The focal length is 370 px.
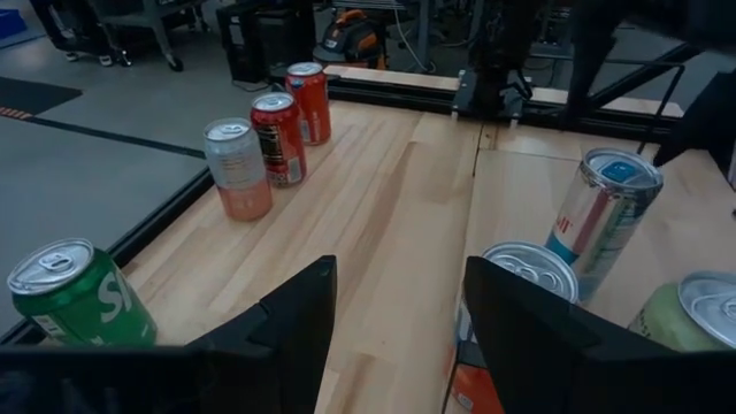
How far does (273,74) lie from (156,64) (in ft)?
4.304

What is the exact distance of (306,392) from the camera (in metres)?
0.075

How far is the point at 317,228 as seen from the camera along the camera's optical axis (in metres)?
0.484

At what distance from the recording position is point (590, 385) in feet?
0.185

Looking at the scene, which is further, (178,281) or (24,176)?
(24,176)

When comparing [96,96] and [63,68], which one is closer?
[96,96]

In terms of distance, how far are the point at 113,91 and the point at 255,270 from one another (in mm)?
3267

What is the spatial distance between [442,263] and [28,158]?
2.755 meters

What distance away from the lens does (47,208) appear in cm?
182.2

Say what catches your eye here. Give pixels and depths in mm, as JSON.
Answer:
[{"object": "green can", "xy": [78, 294], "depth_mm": 274}]

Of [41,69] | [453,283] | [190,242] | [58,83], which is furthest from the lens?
[41,69]

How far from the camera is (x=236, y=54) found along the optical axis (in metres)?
2.836

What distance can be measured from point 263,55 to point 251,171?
2.670 meters

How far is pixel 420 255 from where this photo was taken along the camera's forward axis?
44.5cm

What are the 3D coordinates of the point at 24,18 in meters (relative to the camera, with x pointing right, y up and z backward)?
(-3.542, 1.962, -3.791)

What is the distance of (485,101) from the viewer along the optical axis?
681mm

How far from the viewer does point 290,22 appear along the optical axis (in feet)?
8.668

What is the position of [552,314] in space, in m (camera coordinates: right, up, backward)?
(0.035, -0.020, -0.070)
